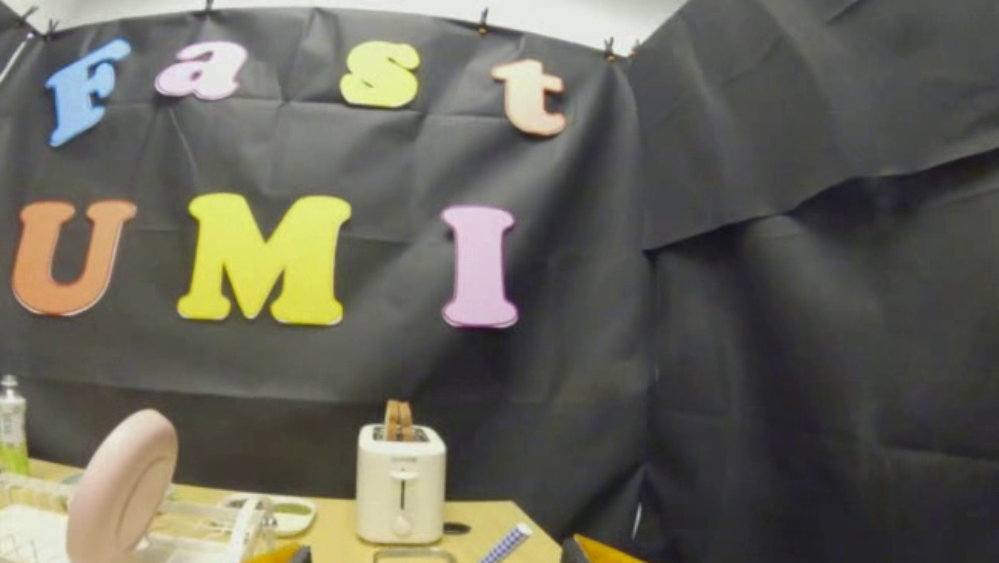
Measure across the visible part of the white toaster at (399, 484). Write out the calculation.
Real size ≈ 11.7 cm
Endpoints: (357, 484), (443, 484)
Size in pixels = 443 - 357 = 86 px
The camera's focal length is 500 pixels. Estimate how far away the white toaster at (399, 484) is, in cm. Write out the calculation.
Distance = focal length · real size / size in pixels = 500 · 11.7 / 86 = 68.0 cm
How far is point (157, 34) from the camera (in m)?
0.891
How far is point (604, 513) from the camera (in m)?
1.080
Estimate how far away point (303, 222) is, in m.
1.010
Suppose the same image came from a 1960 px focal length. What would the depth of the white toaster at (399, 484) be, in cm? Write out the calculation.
Distance = focal length · real size / size in pixels = 1960 · 11.7 / 86 = 266.7 cm
